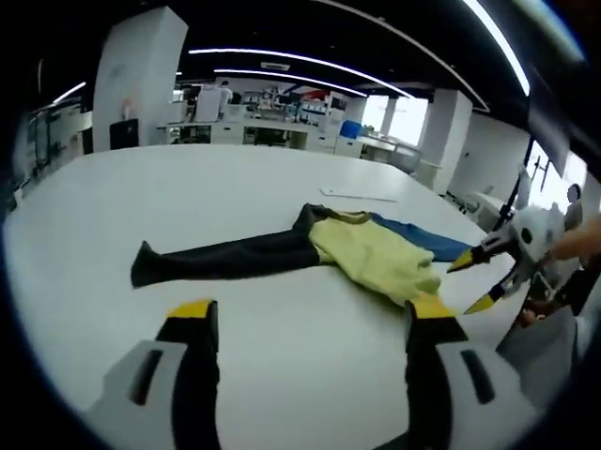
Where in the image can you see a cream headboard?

not in this picture

Where in the image can you see a white desk?

188,197

Can you estimate how far the surface at 325,218 is from the surface at 225,134? No need to be exact.

approx. 7 feet

